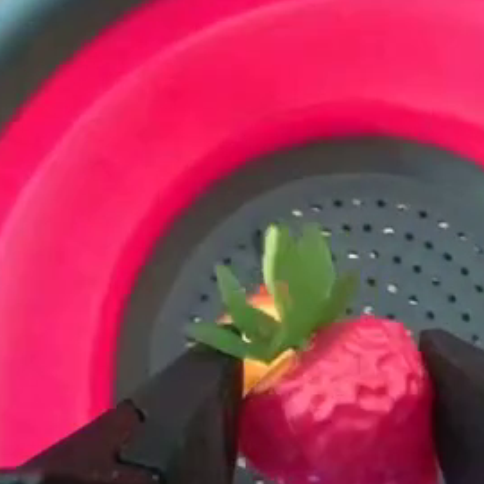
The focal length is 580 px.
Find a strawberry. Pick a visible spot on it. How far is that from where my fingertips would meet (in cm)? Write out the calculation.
Where the fingertips would meet: pixel (333, 351), depth ≈ 11.0 cm
Strawberry: pixel (336, 416), depth ≈ 8.9 cm
Ahead = object depth - fingertip depth = 8.9 - 11.0 = -2.1 cm
Right of the fingertips ≈ -0.1 cm
Down from the fingertips ≈ 0.7 cm
Distance = √(ahead² + right² + down²) = √((-2.1)² + (-0.1)² + 0.7²) = 2.2 cm
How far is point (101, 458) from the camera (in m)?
0.060
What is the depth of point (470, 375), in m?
0.084
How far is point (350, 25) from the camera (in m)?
0.143
